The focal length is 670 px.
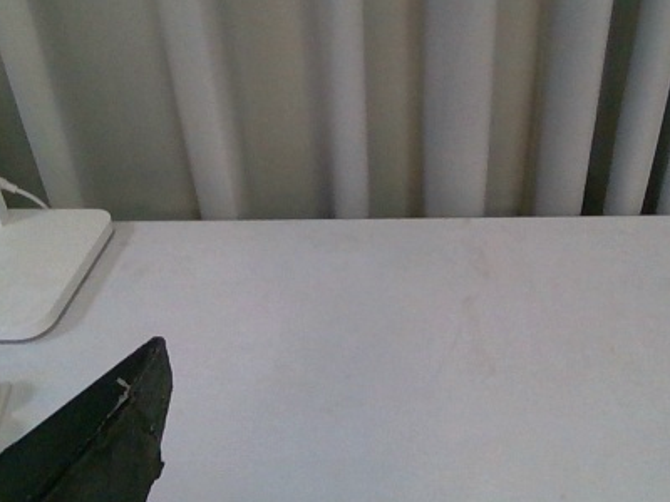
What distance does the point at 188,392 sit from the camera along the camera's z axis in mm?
436

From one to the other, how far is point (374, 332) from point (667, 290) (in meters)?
0.226

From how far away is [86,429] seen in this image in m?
0.080

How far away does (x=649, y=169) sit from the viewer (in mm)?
579

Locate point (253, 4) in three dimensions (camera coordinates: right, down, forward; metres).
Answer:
(-0.069, -0.210, 0.557)

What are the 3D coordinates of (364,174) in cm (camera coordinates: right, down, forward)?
(2.7, -7.1, 61.5)

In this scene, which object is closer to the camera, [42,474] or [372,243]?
[42,474]

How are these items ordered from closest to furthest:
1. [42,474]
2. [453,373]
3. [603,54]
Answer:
1. [42,474]
2. [453,373]
3. [603,54]

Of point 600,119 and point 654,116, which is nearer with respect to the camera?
point 654,116

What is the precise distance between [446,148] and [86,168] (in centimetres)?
34.6

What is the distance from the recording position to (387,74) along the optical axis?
0.576 metres

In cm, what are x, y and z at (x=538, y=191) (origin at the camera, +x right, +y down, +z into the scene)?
(19.2, -5.6, 61.6)

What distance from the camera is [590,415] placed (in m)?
0.398

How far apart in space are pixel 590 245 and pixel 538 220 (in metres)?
0.056

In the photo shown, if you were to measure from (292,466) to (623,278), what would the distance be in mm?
296

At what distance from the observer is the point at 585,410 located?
40.2cm

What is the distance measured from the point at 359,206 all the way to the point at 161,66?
22.1 cm

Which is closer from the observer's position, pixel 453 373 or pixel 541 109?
pixel 453 373

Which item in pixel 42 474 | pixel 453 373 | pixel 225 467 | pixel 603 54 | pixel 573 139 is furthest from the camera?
pixel 573 139

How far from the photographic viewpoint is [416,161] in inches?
24.68

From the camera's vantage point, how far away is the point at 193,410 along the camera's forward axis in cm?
42.4

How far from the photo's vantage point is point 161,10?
21.44 inches

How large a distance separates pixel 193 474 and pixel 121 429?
0.320 m
